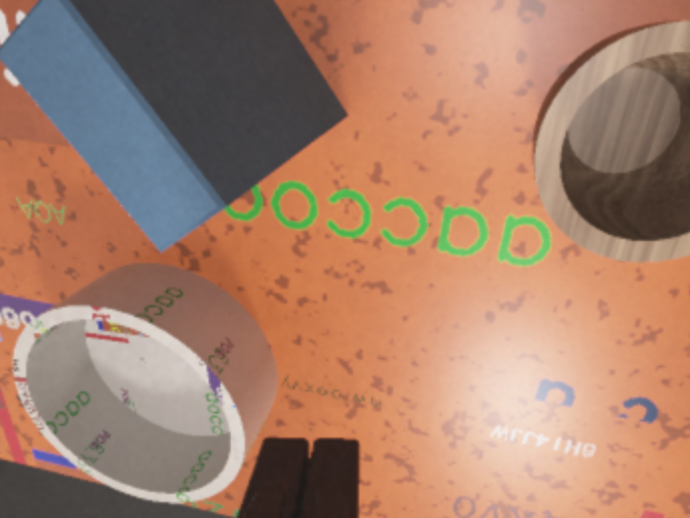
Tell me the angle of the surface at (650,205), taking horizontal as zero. 82 deg
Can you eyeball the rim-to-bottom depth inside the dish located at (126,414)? 3 centimetres
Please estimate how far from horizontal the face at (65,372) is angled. 89 deg
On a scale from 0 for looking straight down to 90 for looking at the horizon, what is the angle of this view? 29 deg
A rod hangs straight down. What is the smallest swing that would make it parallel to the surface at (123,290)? 1 deg
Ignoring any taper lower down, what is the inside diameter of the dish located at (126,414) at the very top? 8 centimetres
